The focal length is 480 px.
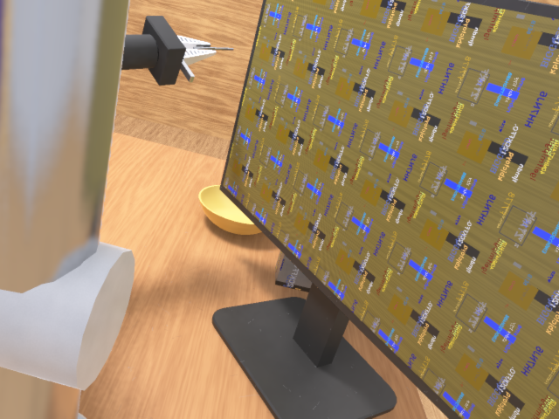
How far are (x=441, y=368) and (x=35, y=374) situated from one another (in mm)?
341

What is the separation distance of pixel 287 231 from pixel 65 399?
35.7cm

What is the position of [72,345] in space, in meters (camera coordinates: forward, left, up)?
(0.265, 0.117, -0.077)

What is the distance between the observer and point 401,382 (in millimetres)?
637

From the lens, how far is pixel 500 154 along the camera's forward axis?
39.5 centimetres

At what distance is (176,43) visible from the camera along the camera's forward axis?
605mm

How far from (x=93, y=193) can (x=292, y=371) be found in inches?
15.70

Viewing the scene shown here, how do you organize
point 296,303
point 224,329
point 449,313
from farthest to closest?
point 296,303 → point 224,329 → point 449,313

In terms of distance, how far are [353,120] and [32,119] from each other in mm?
365

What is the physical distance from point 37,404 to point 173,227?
0.548 meters

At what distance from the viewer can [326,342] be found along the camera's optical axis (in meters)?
0.587

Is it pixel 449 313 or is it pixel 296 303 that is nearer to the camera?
pixel 449 313

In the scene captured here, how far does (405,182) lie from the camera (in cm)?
47.2

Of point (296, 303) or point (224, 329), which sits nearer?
point (224, 329)

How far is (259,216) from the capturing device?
2.229 feet

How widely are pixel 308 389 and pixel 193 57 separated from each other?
453 millimetres

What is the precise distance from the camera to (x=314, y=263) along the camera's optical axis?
585 mm

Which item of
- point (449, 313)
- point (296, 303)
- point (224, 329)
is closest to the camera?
point (449, 313)

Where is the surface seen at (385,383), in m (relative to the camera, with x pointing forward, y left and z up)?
(0.612, -0.134, -0.221)

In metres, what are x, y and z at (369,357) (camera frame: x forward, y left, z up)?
(0.666, -0.125, -0.205)

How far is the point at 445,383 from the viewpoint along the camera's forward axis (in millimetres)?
442

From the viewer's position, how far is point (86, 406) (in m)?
0.472
